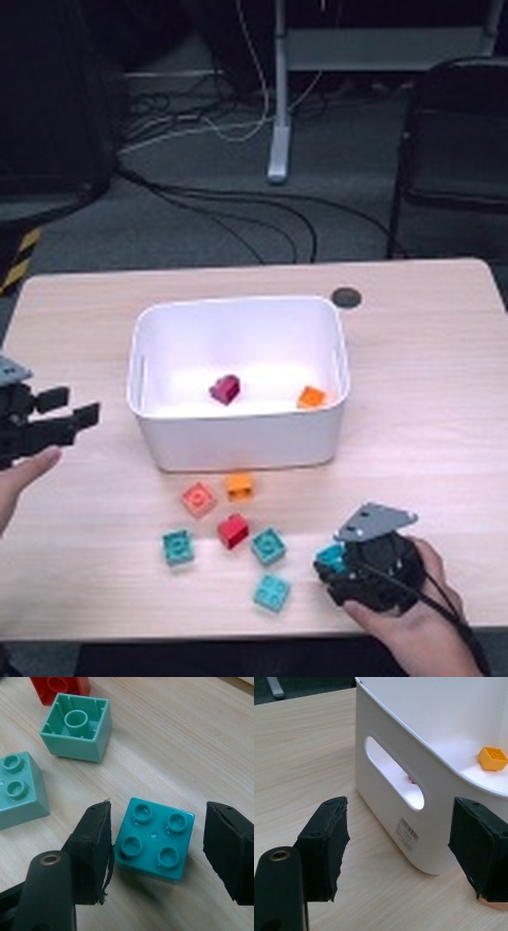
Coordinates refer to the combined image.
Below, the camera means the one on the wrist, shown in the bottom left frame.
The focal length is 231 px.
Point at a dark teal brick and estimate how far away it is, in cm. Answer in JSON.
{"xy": [155, 838], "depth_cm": 10.8}
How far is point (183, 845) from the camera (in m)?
0.096
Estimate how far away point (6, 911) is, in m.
0.061
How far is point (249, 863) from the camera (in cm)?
6.9
